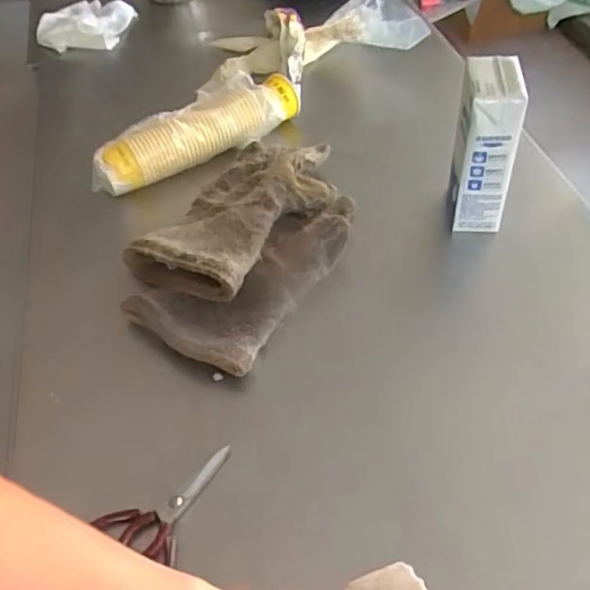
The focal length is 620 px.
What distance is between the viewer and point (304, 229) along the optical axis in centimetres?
78.6

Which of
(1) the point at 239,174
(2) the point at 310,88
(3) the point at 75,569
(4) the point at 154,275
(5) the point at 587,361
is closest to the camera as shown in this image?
(3) the point at 75,569

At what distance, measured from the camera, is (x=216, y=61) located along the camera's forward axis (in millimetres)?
1221

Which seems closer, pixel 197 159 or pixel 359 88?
pixel 197 159

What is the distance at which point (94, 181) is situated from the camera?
90.6 centimetres

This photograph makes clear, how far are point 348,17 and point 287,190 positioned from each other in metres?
0.455

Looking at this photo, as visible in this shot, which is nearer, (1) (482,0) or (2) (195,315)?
(2) (195,315)

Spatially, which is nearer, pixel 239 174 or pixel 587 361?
pixel 587 361

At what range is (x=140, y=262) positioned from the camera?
799mm

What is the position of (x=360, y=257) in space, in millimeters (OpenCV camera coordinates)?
(96, -56, 909)

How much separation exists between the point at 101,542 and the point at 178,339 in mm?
340

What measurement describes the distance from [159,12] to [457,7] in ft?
4.790

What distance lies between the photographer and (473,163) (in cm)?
72.4

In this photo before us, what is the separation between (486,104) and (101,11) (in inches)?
38.71

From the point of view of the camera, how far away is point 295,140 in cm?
104.5

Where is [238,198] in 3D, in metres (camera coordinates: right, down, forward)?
(-0.075, -0.128, 0.819)

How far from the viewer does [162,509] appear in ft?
1.922

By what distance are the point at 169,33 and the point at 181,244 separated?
2.631 feet

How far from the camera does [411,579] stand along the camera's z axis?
1.733 ft

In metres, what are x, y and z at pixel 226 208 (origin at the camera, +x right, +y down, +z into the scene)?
(-0.090, -0.114, 0.812)

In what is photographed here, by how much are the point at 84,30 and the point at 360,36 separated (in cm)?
58.8

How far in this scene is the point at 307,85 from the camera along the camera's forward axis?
3.762ft

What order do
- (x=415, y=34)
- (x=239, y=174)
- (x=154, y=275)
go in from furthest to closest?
(x=415, y=34)
(x=239, y=174)
(x=154, y=275)
